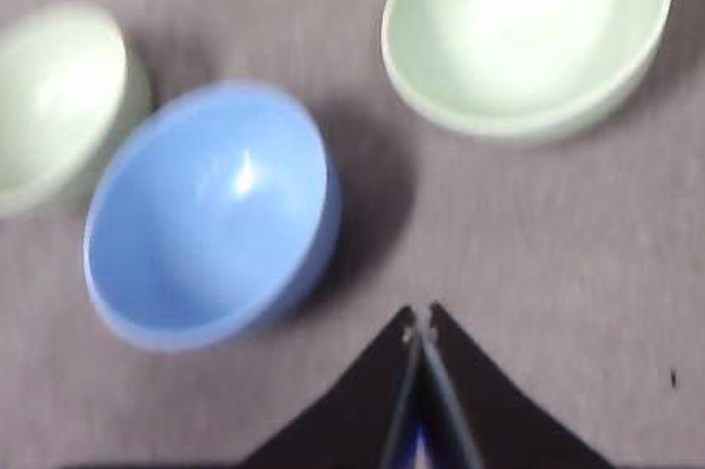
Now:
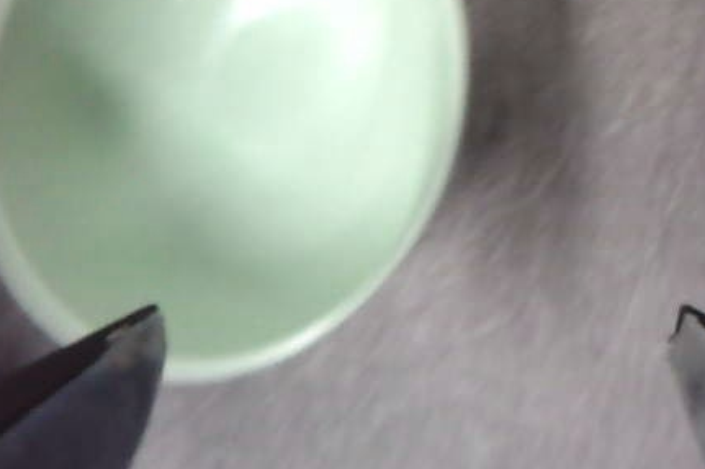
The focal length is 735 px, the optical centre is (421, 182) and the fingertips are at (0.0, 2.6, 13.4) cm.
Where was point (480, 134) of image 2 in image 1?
[659, 75]
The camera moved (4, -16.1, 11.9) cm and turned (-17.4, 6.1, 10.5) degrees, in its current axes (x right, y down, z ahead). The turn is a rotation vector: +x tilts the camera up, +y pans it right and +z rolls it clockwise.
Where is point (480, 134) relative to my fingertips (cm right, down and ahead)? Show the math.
Same point in image 1: (659, 75)
Lens distortion: small
Without the rotation = (659, 75) rotated by (17.4, -6.1, -10.5) degrees = (549, -203)
Disparity in y = -203 - 134 = -337 px
Pixels from centre = -203 - 182 = -385 px
Depth = (focal length * move down - pixels from centre * move ahead) / disparity = (735 * (-16.1) - (-385) * 11.9) / (-337) = (-11833.5 - (-4581.5)) / (-337) = -7252 / (-337) = 21.5 cm
Right of the camera = (x - centre x) * depth / focal length = (480 - 421) * 21.5 / 735 = 1.7 cm
Down from the camera = (y - centre y) * depth / focal length = (134 - 182) * 21.5 / 735 = -1.4 cm
Offset = (right, down, depth) - fingertips = (1.7, -1.4, 21.5) - (0.0, 2.6, 13.4) = (1.7, -4.0, 8.1) cm
Between the fingers? no
